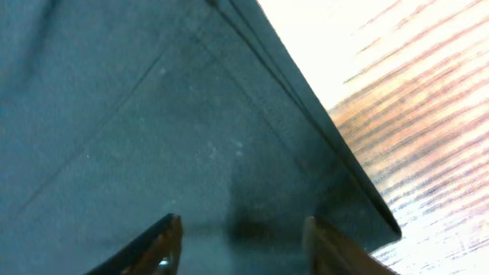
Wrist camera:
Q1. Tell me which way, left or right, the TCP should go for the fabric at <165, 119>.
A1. Left, that's it.

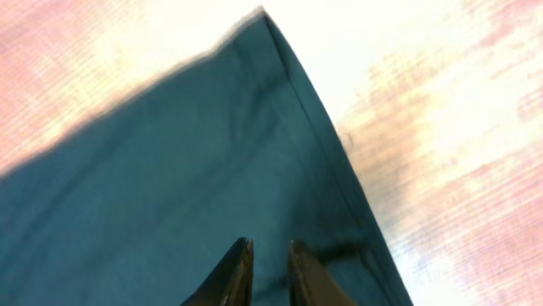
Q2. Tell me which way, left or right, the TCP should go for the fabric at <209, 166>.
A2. Left, that's it.

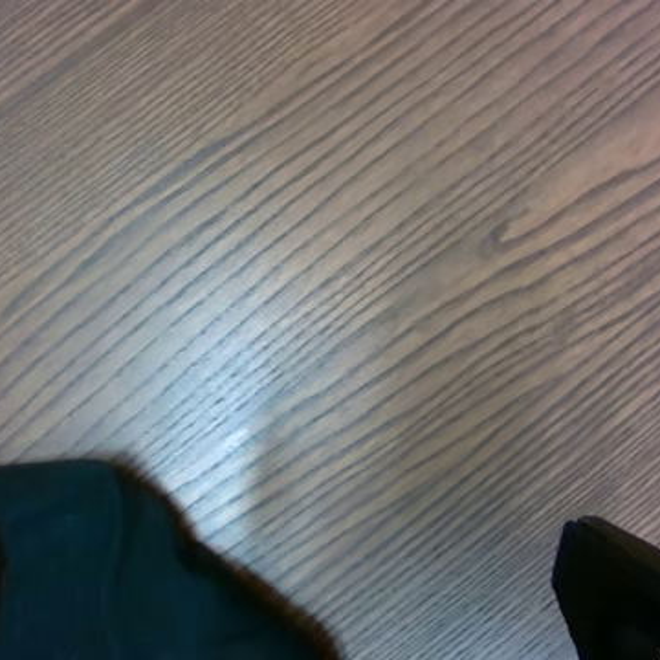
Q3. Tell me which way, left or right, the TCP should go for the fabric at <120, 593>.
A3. Left, that's it.

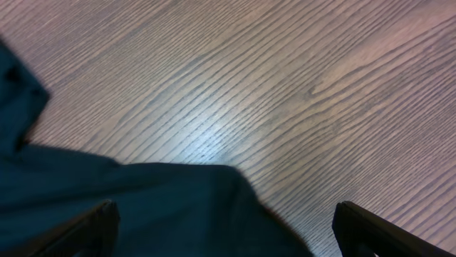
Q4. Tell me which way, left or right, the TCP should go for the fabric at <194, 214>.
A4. Left, that's it.

